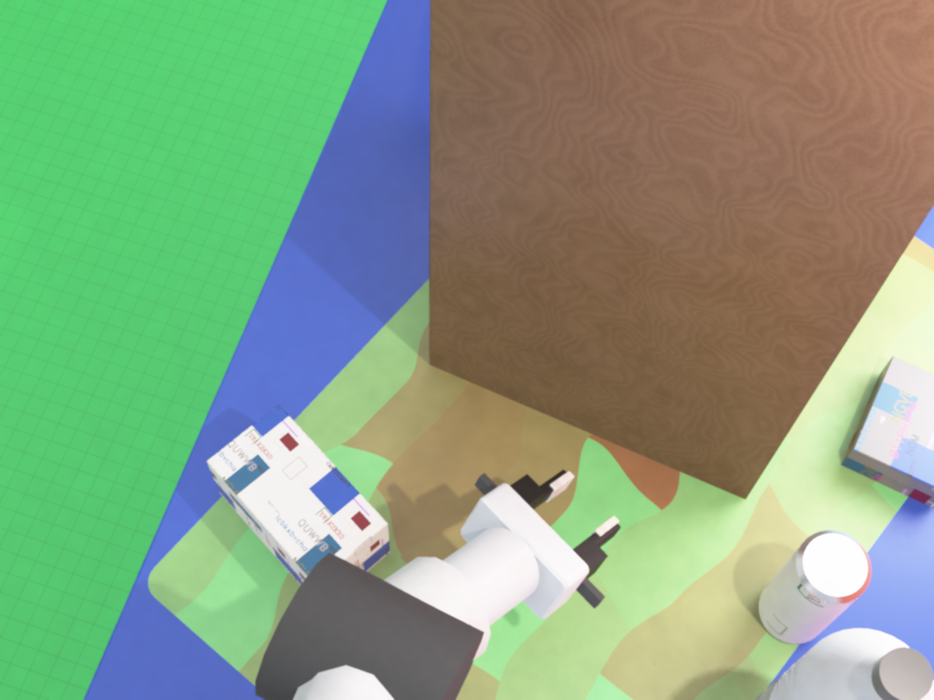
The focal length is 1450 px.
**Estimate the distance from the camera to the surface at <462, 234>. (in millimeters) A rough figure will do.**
984

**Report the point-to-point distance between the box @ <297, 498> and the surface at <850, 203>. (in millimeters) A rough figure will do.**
494

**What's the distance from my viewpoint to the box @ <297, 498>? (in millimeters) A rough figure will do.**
1081

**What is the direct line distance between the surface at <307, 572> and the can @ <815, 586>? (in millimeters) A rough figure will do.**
362

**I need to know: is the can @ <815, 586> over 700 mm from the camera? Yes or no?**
Yes.

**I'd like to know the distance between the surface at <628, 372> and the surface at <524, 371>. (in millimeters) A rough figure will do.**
107

